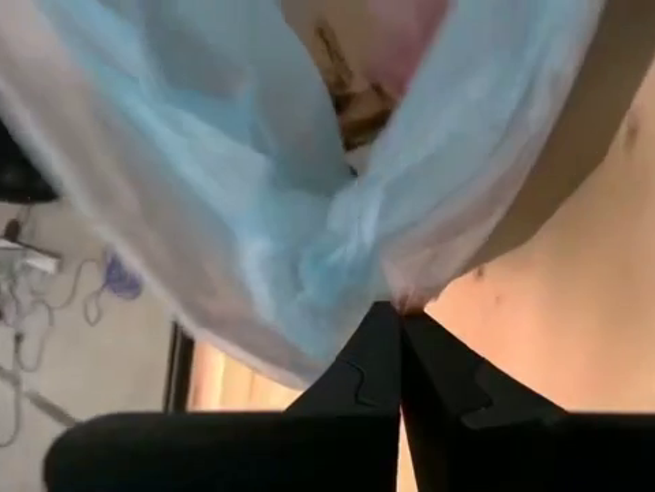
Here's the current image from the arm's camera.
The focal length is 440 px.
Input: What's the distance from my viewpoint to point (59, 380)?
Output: 2.27 m.
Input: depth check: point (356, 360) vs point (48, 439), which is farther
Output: Point (48, 439).
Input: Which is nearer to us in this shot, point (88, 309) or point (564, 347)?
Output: Point (564, 347).
